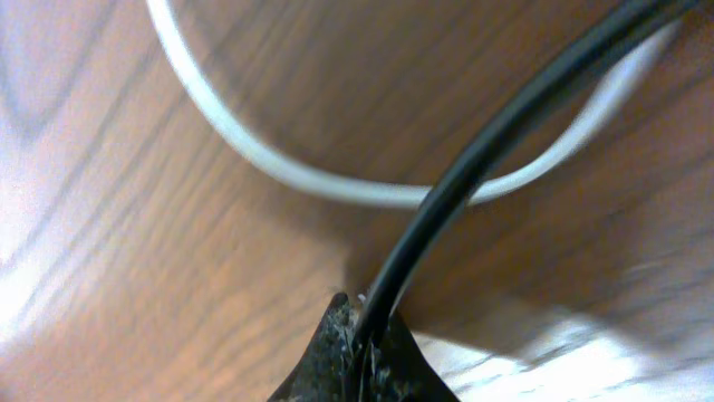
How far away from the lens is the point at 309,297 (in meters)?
0.113

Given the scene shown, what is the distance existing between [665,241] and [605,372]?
3.3 centimetres

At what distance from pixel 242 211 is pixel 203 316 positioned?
0.183 ft

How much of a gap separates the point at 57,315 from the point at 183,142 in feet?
0.564

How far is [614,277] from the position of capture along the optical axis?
7.3 centimetres

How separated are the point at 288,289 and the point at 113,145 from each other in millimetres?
88

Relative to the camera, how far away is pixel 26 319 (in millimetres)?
234

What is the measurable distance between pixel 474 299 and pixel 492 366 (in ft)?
0.064

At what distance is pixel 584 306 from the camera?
77mm

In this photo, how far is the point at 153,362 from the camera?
17.3 centimetres

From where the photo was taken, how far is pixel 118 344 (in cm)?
18.4

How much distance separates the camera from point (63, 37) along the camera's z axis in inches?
5.14

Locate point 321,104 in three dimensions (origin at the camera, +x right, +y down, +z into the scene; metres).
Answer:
(-0.008, -0.024, 0.091)

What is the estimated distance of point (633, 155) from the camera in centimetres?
6.4

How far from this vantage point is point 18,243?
0.670ft

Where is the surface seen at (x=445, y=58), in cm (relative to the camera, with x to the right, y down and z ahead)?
(1.9, -2.9, 7.5)

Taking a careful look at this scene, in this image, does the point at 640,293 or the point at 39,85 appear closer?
the point at 640,293

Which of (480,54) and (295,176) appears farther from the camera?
(295,176)

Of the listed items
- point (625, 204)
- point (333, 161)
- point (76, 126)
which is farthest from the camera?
point (76, 126)

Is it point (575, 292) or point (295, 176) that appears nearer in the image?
point (575, 292)

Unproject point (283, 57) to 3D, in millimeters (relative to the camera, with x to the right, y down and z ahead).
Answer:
(-18, -36, 92)

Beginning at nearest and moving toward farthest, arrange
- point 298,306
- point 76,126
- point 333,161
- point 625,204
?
point 625,204, point 333,161, point 298,306, point 76,126

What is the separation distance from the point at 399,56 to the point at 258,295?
8.9 centimetres
